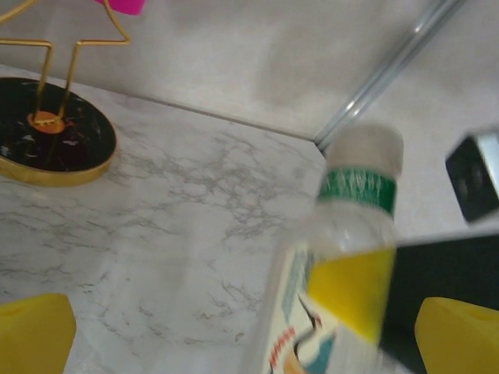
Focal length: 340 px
Input: Whether the black gold-rimmed disc at [69, 152] is to the gripper's right.
A) Yes
B) No
Output: B
Input: how much to move the arm left or right and up or down so it lines up with the bottle at [305, 329]
A) 25 mm left, then 39 mm down
B) 25 mm right, then 39 mm down
C) 25 mm right, then 39 mm up
D) 25 mm left, then 39 mm up
Output: B
Input: Determine if the end effector, advanced 400 mm along its pointing direction, would still be short of the black gold-rimmed disc at [69, 152].
A) Yes
B) No
Output: B
Input: How far away from the viewer does the bottle at [305, 329] sit?
A) 35 mm
B) 277 mm
C) 139 mm
D) 70 mm
Output: C
